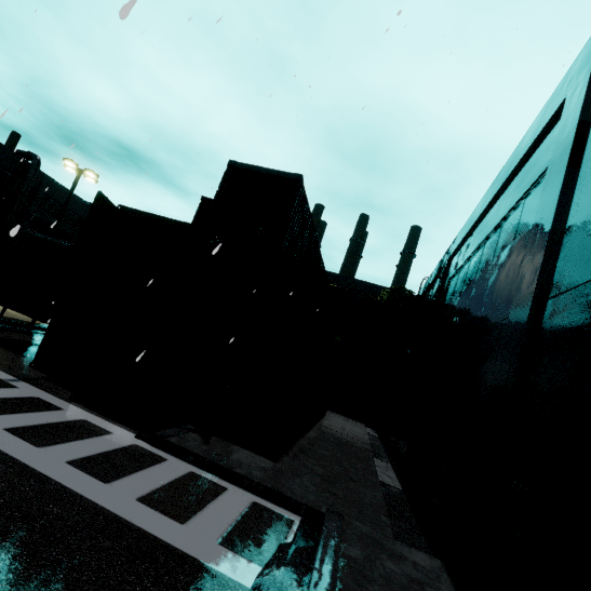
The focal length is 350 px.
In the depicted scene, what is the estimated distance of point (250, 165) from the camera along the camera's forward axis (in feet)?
36.5

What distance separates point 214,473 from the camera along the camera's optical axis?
6.94 m

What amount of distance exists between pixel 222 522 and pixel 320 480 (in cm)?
373

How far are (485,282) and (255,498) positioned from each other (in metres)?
8.51

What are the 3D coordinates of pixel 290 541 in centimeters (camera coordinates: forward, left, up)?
(541, 10, -400)

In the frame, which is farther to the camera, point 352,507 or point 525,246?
point 525,246

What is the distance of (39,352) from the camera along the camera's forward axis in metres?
10.1

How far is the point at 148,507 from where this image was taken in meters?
4.91

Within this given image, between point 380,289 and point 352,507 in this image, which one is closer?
point 352,507

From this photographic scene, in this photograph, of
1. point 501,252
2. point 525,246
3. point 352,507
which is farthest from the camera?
point 501,252

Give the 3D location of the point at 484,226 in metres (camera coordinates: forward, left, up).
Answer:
(12.89, -6.80, 2.45)

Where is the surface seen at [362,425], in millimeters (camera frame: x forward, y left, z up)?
(24818, -4801, -9467)

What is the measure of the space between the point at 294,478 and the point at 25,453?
208 inches

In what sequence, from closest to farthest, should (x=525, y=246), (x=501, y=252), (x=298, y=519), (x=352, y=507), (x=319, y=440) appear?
(x=298, y=519), (x=352, y=507), (x=525, y=246), (x=501, y=252), (x=319, y=440)

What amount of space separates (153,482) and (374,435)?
1913cm

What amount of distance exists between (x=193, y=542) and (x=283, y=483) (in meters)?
3.05

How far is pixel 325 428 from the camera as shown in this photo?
17.1 metres

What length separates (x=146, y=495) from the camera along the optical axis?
5.22m

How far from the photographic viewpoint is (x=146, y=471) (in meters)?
6.01

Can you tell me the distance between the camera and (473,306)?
10.7 meters

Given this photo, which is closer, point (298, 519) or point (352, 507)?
point (298, 519)

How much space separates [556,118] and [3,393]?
14065mm

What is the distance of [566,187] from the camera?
653 centimetres
